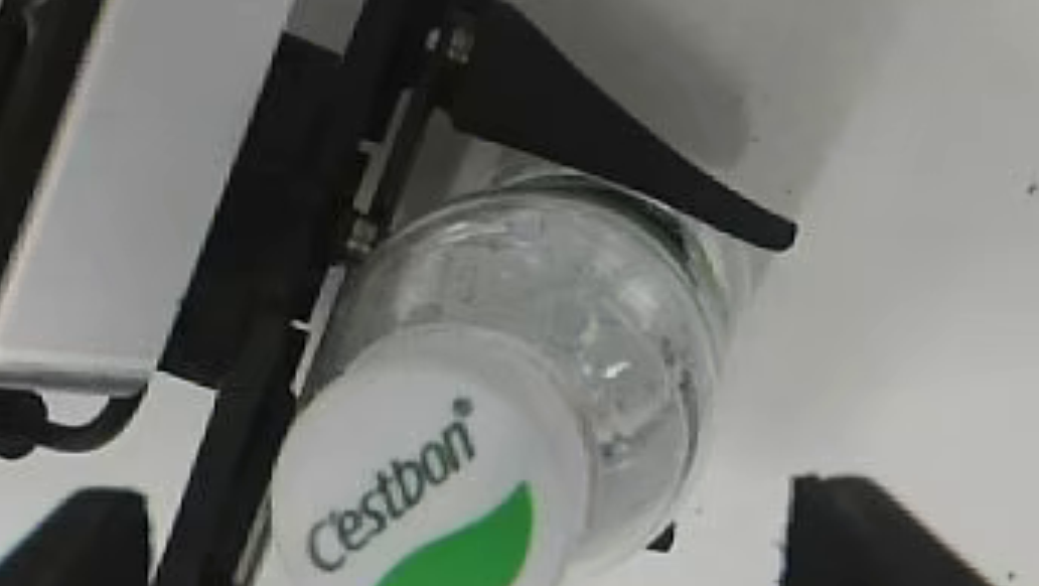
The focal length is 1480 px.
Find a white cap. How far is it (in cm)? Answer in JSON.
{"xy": [433, 478], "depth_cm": 14.4}
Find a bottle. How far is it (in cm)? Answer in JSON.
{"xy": [514, 379], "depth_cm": 14.8}
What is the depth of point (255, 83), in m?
0.188
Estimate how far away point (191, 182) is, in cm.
18.8
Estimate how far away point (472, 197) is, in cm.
21.5
